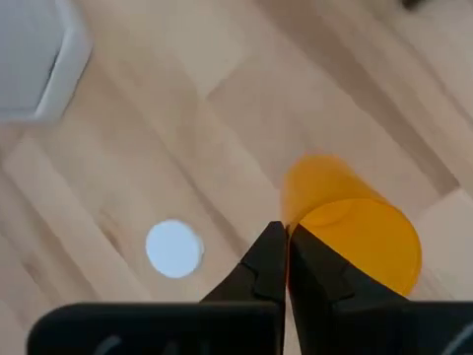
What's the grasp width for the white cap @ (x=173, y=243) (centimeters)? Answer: 4.6
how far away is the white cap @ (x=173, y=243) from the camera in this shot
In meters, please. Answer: 0.249
